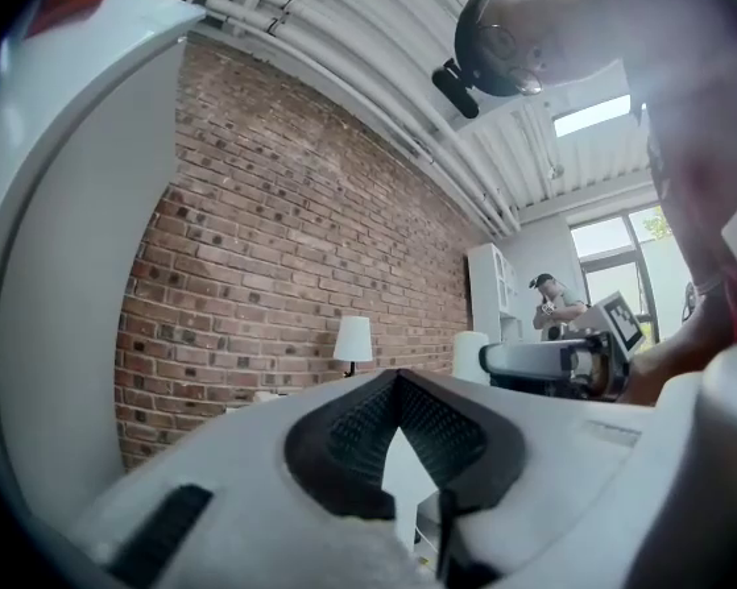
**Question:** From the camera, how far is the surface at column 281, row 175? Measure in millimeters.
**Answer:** 812 millimetres

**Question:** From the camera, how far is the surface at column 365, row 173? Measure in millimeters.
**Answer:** 1156 millimetres

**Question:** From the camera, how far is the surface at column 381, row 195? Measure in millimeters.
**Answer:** 1223 millimetres

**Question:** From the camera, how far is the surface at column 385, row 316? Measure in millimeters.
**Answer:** 1102 millimetres

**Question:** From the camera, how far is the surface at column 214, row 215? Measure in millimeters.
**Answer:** 634 millimetres

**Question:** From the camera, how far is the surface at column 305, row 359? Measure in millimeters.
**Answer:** 800 millimetres

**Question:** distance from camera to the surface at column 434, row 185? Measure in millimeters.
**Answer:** 1737 millimetres

